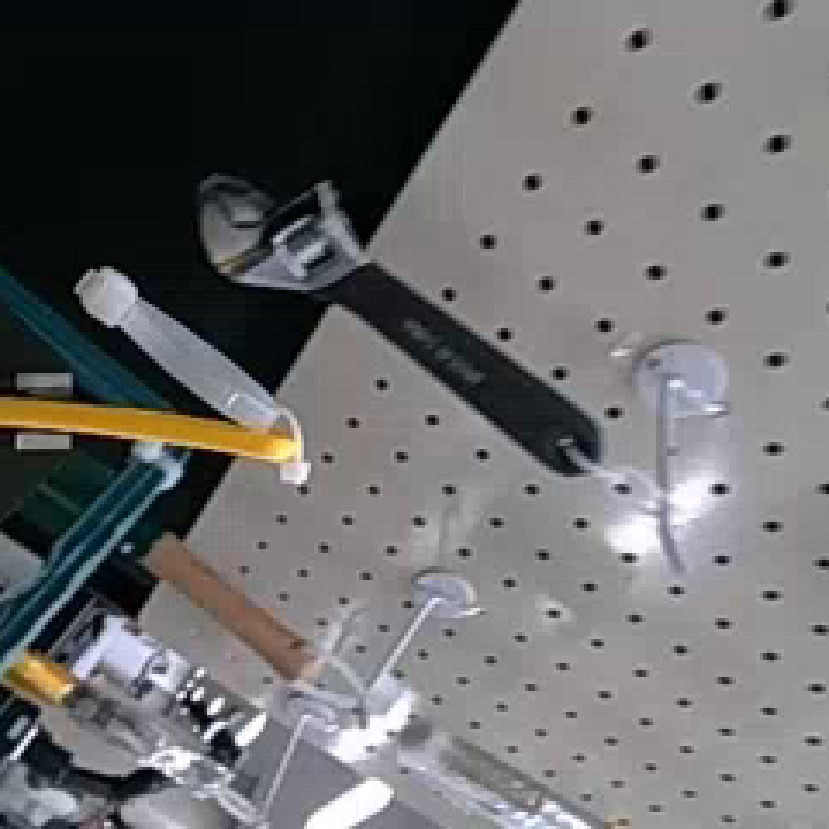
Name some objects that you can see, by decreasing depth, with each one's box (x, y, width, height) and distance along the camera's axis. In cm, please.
metal pegboard hook: [366, 570, 114, 121], 40.9 cm
metal pegboard hook: [632, 342, 97, 231], 29.8 cm

